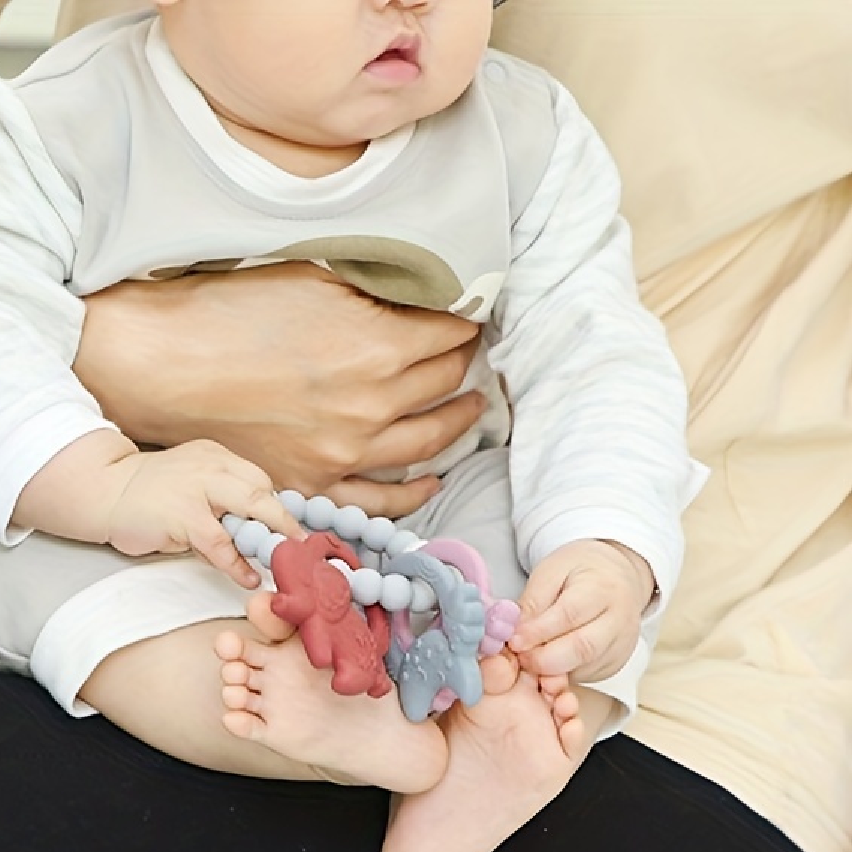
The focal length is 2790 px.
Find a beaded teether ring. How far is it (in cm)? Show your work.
Pixel: (394, 593)
Edges: (226, 515), (484, 656)
Size in the image = √((484 - 226)² + (656 - 515)²) = 294 px
True size ≈ 11.5 cm
Depth = focal length · true size / size in the image = 2790 · 11.5 / 294 = 109.1 cm
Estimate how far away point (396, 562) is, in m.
1.11
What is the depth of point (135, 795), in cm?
114.6
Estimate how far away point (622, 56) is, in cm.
131.5
